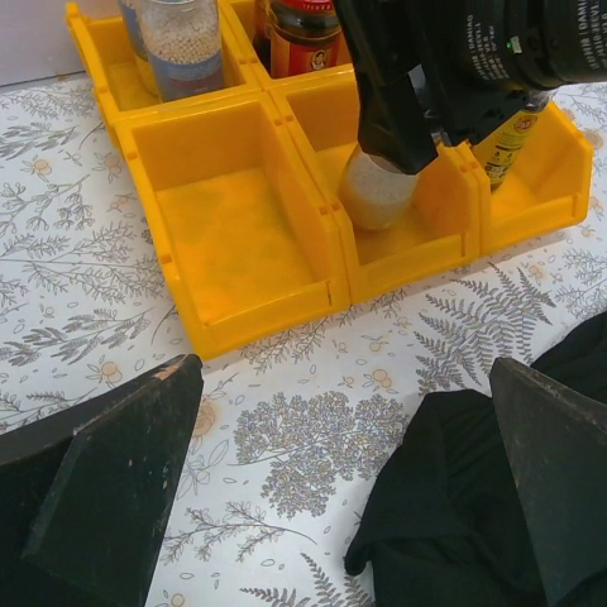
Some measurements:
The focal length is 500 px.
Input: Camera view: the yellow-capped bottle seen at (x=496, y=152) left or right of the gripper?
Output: I'd say right.
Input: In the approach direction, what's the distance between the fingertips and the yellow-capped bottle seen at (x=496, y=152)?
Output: Approx. 0.300 meters.
